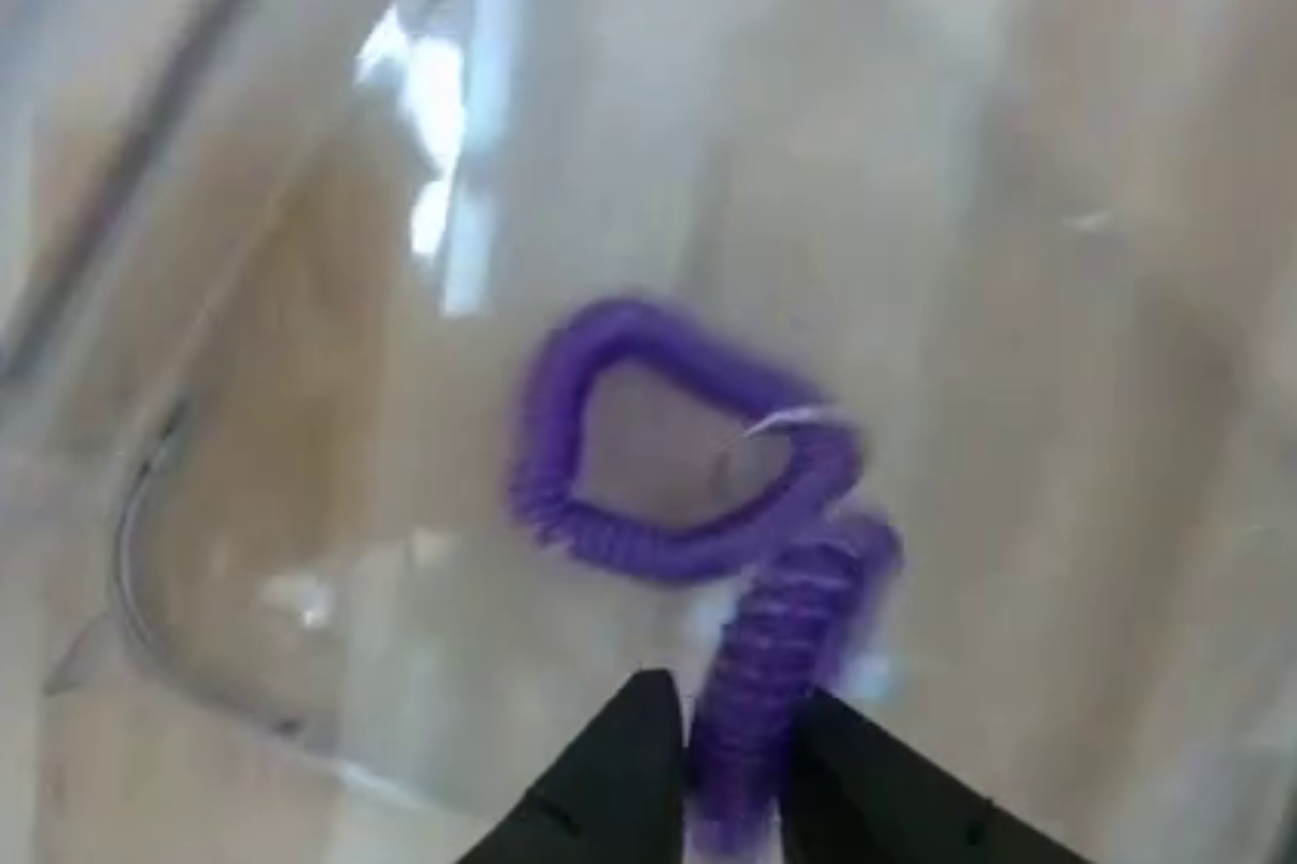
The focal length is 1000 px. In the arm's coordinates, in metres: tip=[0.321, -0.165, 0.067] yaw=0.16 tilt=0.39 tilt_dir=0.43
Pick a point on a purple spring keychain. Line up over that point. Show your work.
Purple spring keychain: at (769, 677)
Going straight down, the gripper lands at: (575, 578)
Error right in the image ≈ -0.002 m
Error up in the image ≈ 0.009 m, after correcting for the viewing angle (in raw pixels, the point is below the landing spot)
Image right, in the arm's axes = (cos(yaw), sin(yaw)) = (cos(0.16), sin(0.16)) = (0.987, 0.159)
Image up, in the arm's axes = (-sin(yaw), cos(yaw)) = (-0.159, 0.987)
Move = error right × image right + error up × image up = -0.002 × (0.987, 0.159) + 0.009 × (-0.159, 0.987) = (-0.003, 0.009) m
Target = tip + move = (0.321, -0.165) + (-0.003, 0.009) = (0.318, -0.156) m
Length of the move = √((-0.003)² + 0.009²) = 0.009 m
Lined up to begin with (within 0.02 m)? 0.009 < 0.02, so yes
